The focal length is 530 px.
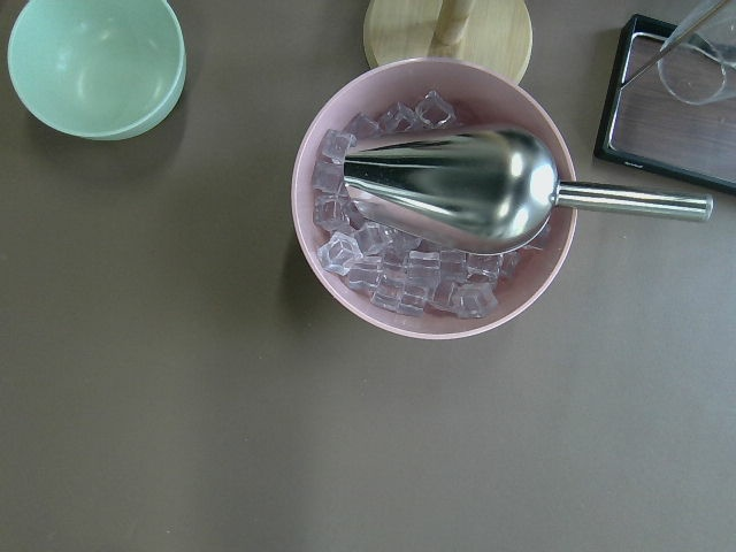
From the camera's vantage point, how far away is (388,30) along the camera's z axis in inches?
18.44

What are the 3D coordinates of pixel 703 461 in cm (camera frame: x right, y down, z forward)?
(28.3, 15.9, 44.8)

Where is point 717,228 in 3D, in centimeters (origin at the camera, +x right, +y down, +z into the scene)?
(30.8, -4.1, 47.0)

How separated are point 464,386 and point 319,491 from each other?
14.7 centimetres

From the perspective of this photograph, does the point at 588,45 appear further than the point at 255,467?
Yes

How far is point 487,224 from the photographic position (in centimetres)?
35.9

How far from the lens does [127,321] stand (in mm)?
443

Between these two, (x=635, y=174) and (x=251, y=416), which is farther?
(x=635, y=174)

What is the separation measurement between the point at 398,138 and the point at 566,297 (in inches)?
7.95

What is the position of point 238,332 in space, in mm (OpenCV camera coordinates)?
(-110, 49, 445)

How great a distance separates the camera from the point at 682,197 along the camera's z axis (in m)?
0.343

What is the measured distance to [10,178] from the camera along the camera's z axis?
0.451 meters

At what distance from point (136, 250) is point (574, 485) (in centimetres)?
41.7

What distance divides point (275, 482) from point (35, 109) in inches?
13.53

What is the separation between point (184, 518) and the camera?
1.407 ft

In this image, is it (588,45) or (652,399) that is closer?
(652,399)

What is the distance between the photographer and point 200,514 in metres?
0.430

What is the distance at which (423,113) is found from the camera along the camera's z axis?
41.0 cm

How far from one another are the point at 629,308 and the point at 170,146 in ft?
1.379

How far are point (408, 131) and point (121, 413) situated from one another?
1.061 ft

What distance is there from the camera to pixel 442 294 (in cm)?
40.1
